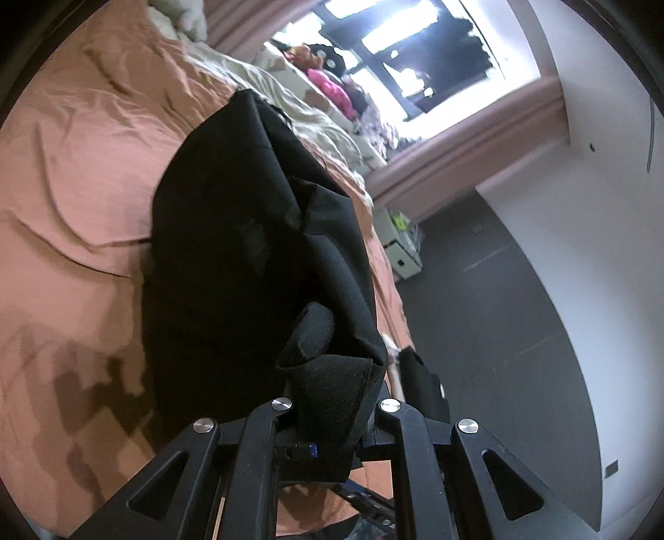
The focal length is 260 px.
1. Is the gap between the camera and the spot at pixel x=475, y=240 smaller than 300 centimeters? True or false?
true
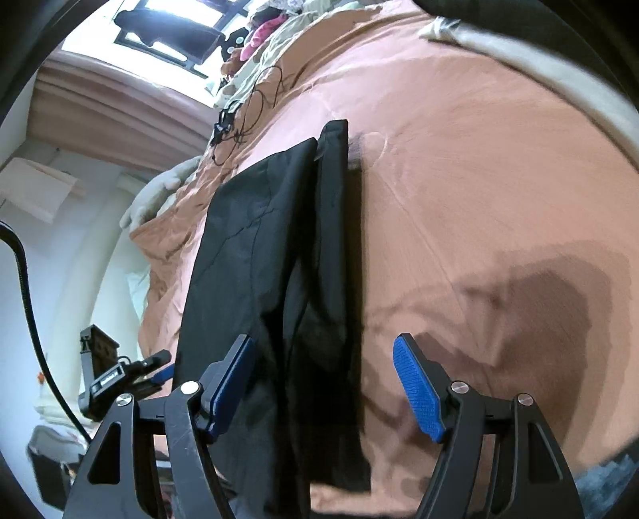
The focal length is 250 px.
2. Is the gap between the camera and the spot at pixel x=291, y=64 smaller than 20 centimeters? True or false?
false
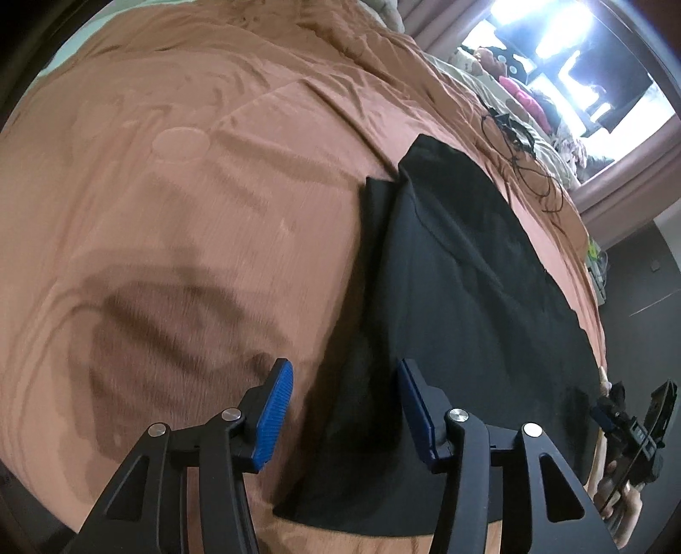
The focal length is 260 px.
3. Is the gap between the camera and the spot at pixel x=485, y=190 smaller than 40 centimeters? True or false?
true
